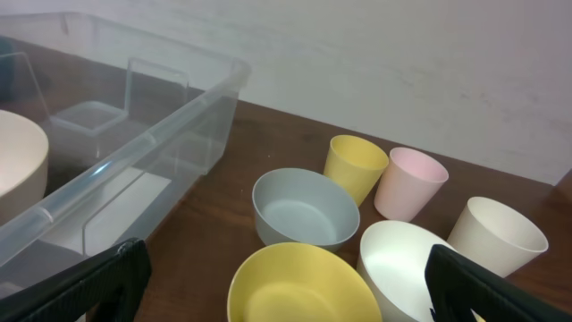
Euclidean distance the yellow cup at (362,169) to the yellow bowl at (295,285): 6 inches.
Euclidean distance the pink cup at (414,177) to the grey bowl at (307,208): 5 inches.
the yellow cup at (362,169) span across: 3 inches.
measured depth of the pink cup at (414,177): 13 inches.
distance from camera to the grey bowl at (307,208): 14 inches.
